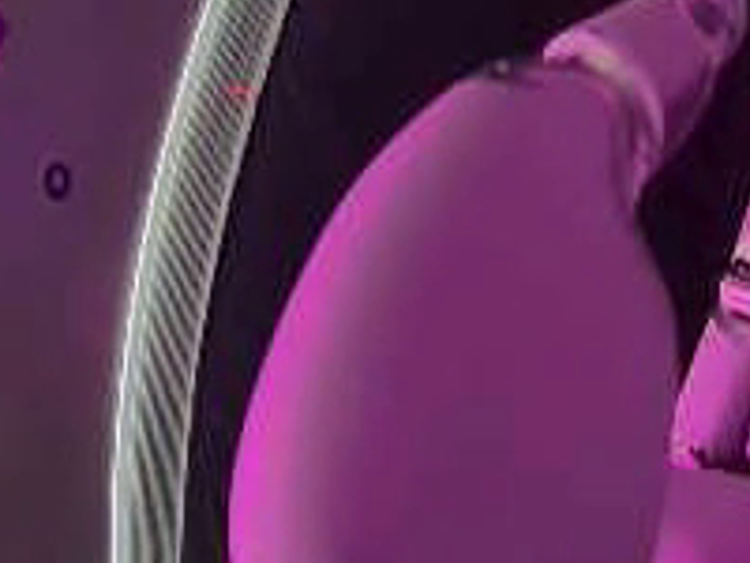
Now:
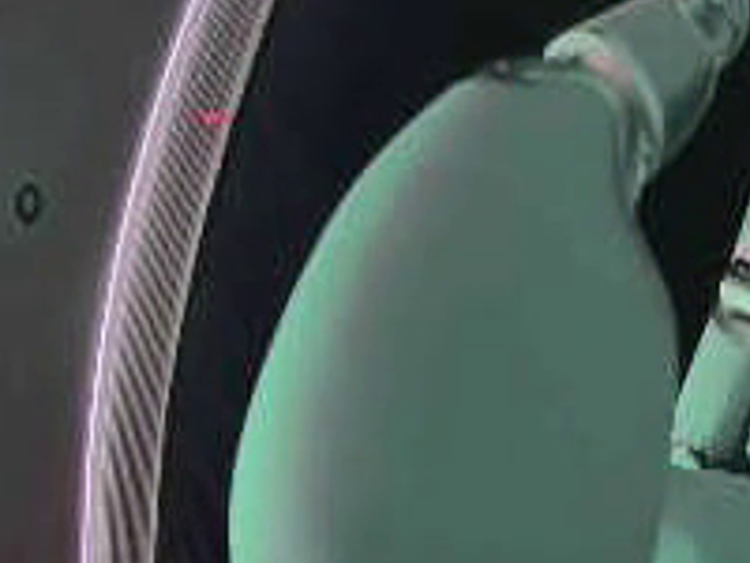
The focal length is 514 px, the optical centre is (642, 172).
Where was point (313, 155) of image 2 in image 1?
[340, 124]
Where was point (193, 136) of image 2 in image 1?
[218, 111]
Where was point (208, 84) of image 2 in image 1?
[234, 58]
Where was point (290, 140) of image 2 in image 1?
[317, 111]
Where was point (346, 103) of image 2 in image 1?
[373, 72]
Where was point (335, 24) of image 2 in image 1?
out of view
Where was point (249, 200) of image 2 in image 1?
[276, 171]
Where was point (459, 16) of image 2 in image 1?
out of view
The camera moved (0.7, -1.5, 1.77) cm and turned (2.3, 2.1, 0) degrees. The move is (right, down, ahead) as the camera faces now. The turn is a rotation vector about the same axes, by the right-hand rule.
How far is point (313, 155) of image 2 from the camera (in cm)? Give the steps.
Same point in image 1: (340, 124)
Lens distortion: too large to triangulate
Depth by eye ≈ 92.9 cm
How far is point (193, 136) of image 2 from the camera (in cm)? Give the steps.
Same point in image 1: (218, 111)
Lens distortion: too large to triangulate
Depth by eye ≈ 93.2 cm
